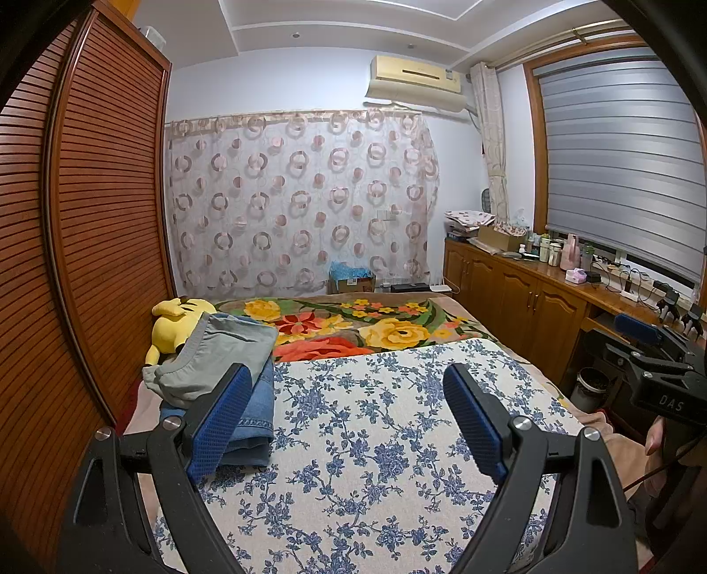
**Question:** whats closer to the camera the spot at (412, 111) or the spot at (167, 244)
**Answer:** The spot at (167, 244).

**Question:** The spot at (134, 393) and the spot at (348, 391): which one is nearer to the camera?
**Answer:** The spot at (348, 391).

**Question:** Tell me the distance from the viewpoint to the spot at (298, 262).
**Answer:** 2.2 m.

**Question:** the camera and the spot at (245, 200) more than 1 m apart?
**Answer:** Yes.

